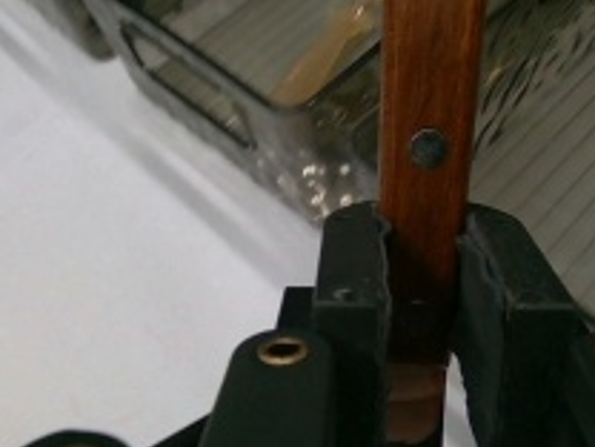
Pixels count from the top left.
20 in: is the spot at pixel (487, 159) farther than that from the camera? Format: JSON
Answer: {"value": false}
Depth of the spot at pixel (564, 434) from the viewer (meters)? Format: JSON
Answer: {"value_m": 0.070}
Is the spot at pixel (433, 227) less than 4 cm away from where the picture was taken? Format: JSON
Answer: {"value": false}
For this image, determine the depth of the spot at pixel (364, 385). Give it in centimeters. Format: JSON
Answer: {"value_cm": 7.3}
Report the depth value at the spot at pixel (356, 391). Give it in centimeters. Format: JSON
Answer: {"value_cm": 7.4}
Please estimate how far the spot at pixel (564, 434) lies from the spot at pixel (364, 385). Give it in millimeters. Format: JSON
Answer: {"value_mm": 24}
